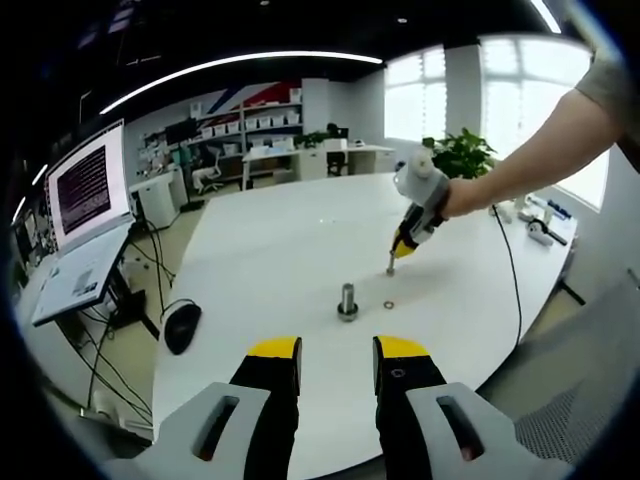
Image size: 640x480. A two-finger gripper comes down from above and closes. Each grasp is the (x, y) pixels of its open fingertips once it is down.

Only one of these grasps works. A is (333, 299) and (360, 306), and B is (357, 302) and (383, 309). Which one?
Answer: A

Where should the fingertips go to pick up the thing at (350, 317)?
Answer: [[335, 312], [360, 291]]

